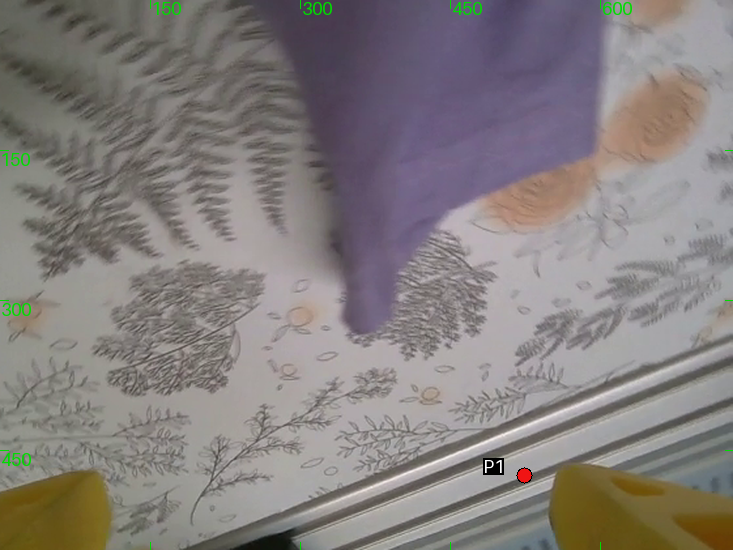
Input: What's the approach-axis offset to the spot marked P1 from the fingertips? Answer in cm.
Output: Estimated 12.8 centimeters.
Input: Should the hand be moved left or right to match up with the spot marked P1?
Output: Right.
